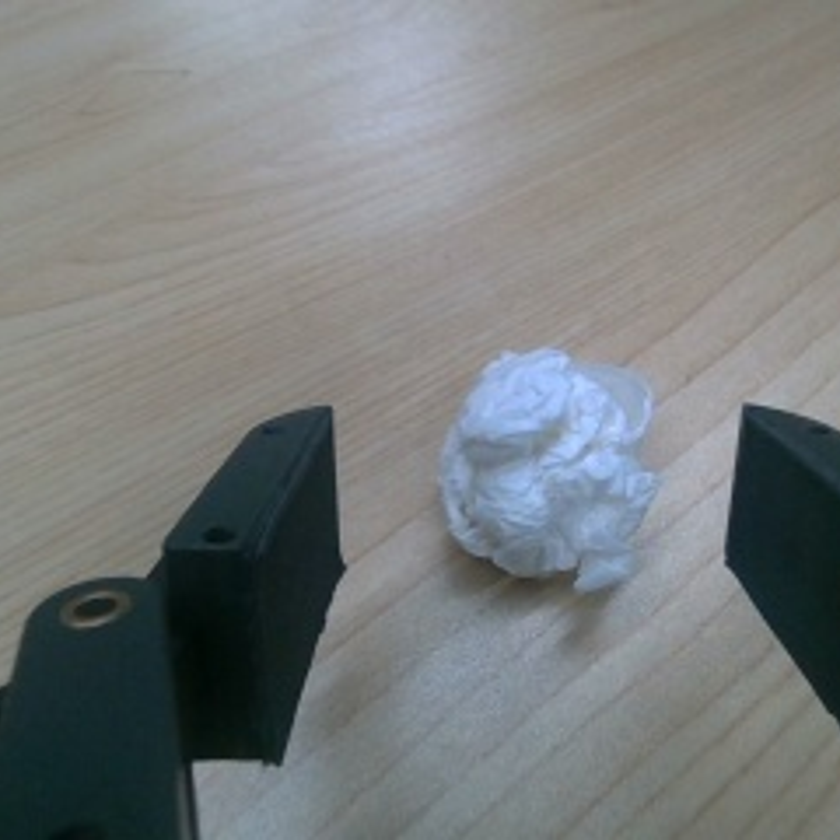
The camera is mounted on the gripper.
Prompt: For a two-finger grasp, how wide is the crumpled white paper ball located at (x=547, y=463)?
A. 0.03 meters
B. 0.02 meters
Response: A

